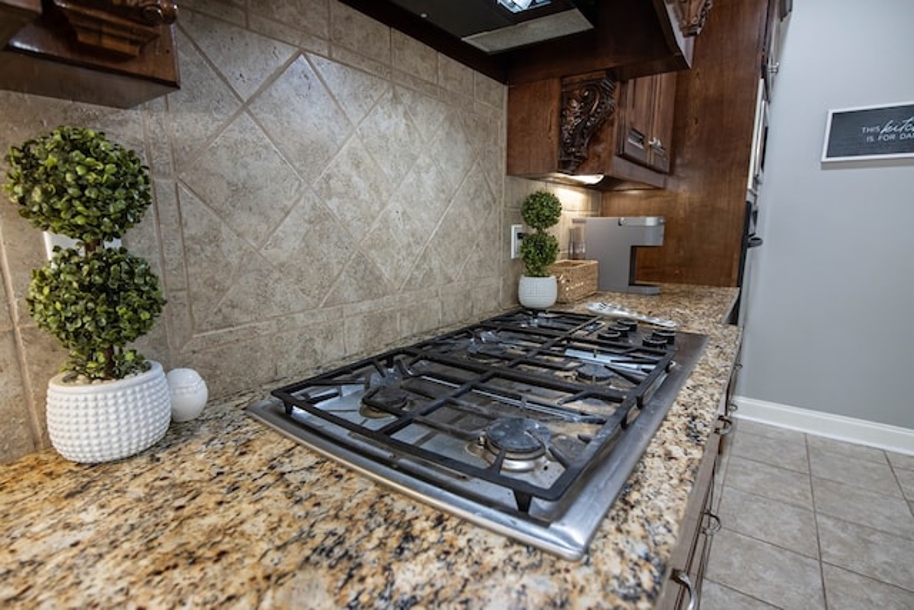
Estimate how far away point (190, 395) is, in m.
0.625
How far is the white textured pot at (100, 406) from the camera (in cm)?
51.2
